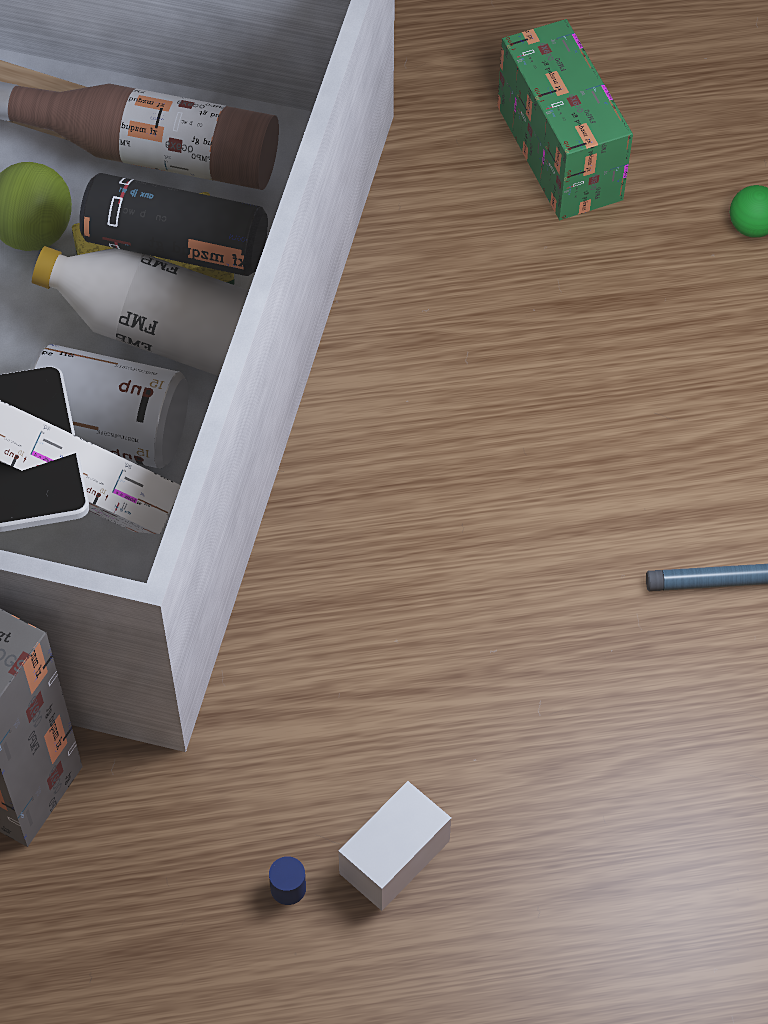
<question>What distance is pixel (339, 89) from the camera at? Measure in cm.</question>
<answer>165 centimeters</answer>
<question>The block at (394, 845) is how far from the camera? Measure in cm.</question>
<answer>154 centimeters</answer>
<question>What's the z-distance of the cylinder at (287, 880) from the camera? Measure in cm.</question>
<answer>155 centimeters</answer>
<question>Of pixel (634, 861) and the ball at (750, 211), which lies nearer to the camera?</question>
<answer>pixel (634, 861)</answer>
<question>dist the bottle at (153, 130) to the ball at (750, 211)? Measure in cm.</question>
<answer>48 centimeters</answer>
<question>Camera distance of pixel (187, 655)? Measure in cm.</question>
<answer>155 centimeters</answer>
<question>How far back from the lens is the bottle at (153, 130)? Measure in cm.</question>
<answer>181 centimeters</answer>
